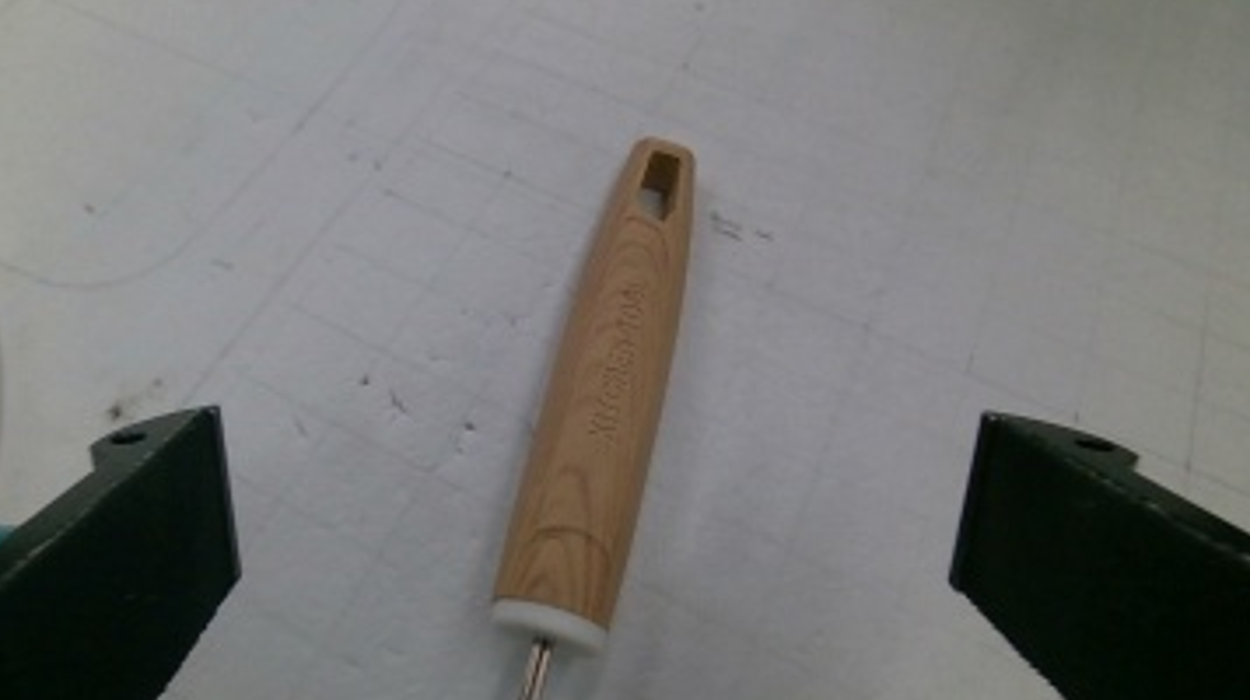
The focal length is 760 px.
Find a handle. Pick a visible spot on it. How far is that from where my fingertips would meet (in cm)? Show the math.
Where the fingertips would meet: at (583, 449), depth: about 11.4 cm
Handle: at (572, 526), depth: about 13.4 cm
Forward = object depth - fingertip depth = 13.4 - 11.4 = 2.0 cm
Right of the fingertips: about 0.0 cm
Down from the fingertips: about 1.5 cm
Distance = sqrt(forward^2 + right^2 + down^2) = sqrt(2.0^2 + 0.0^2 + 1.5^2) = 2.5 cm
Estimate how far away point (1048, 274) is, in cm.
18.9
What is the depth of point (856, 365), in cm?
17.4
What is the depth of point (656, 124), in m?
0.21
